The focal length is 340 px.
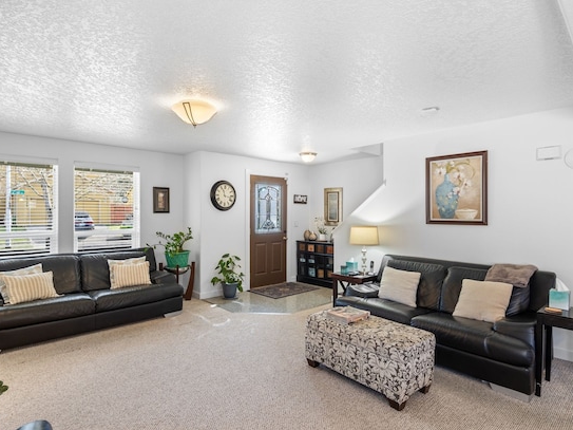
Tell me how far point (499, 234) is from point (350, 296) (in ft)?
5.86

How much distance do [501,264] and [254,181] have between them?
4.16m

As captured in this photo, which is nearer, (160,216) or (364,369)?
(364,369)

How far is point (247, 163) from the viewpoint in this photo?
20.5ft

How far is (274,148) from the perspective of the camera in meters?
5.36

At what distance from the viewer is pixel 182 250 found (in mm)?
5419

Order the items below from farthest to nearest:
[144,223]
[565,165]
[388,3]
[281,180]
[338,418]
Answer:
[281,180]
[144,223]
[565,165]
[338,418]
[388,3]

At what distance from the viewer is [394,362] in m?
2.46

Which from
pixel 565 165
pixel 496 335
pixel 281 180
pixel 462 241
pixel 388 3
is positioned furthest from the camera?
pixel 281 180

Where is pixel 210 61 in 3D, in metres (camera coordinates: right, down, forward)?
(-0.53, -1.06, 2.32)

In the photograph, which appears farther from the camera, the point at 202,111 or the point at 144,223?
the point at 144,223

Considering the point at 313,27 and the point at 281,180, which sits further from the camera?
the point at 281,180

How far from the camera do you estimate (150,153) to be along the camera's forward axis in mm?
5594

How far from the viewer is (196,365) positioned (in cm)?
312

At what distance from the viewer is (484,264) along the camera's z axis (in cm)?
386

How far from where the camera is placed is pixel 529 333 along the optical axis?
2691 mm

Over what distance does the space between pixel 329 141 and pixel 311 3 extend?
10.4 ft

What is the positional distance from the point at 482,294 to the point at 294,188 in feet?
14.4

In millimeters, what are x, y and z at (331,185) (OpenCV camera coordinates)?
(922, -604, 6921)

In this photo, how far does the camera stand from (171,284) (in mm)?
4634

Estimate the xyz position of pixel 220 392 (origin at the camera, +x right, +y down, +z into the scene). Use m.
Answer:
(-0.53, 1.41, 2.64)

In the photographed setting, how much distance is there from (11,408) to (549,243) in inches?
194

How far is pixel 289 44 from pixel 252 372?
8.66ft
